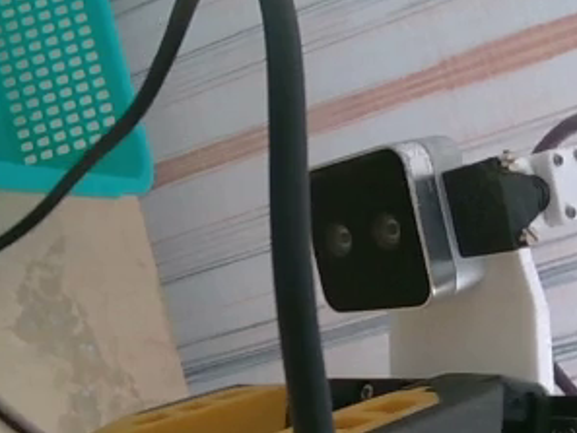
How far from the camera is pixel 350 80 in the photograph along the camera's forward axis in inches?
32.06

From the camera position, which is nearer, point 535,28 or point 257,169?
point 535,28

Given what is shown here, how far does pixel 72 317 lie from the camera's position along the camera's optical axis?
627mm

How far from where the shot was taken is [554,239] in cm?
74.5

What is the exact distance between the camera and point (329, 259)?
0.211 metres

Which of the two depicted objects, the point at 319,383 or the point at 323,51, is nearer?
the point at 319,383

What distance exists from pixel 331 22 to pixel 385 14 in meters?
0.059

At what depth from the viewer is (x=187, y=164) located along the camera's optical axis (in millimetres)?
865

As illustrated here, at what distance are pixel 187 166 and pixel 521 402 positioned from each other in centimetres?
72.9

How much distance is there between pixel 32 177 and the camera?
0.449m

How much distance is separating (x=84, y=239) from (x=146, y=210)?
19.9 cm

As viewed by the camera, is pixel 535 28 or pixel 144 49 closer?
pixel 535 28

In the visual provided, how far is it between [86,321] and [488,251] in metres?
0.511

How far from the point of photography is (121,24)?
2.947ft

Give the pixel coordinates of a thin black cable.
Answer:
(288,197)

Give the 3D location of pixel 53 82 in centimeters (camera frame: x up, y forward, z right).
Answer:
(10.4, 60.9, -18.3)

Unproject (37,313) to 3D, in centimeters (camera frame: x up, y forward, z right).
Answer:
(-7.5, 58.5, -19.2)

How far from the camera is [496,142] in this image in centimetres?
76.7
